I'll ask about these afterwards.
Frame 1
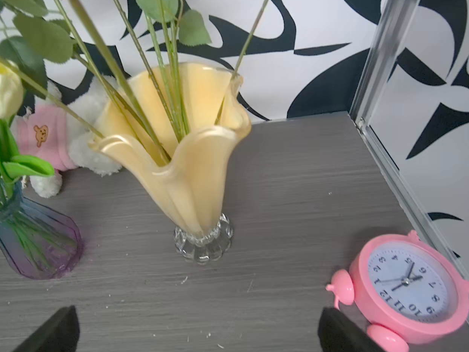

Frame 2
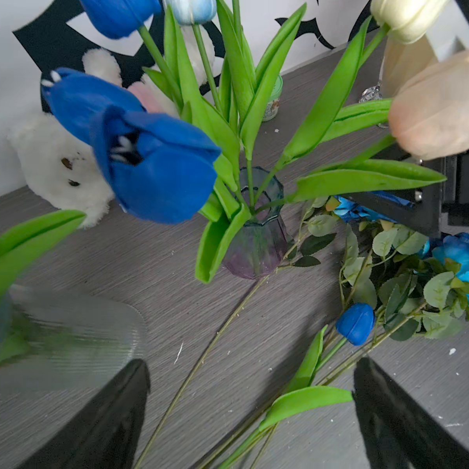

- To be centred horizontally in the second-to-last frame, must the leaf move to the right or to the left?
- right
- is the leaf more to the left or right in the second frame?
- right
